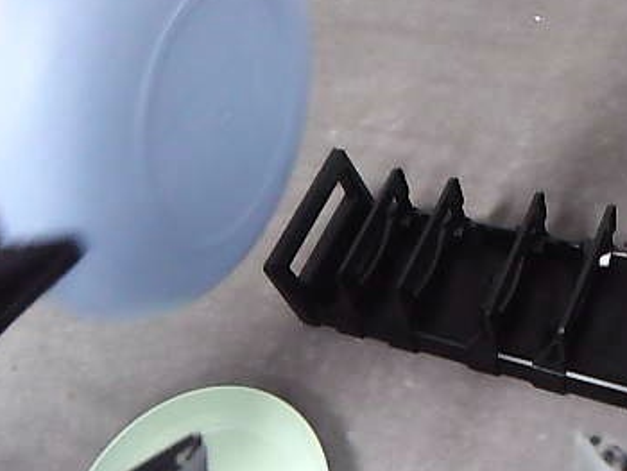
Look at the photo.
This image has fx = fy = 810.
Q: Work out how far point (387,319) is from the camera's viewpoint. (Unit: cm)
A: Depth: 59.5 centimetres.
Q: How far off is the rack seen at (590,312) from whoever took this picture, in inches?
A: About 21.8 inches from the camera.
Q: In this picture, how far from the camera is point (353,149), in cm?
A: Looks like 74.4 centimetres.
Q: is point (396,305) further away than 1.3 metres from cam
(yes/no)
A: No.
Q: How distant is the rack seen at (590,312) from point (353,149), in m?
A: My estimate is 0.281 metres.
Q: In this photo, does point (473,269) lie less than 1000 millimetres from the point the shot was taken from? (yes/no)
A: Yes.
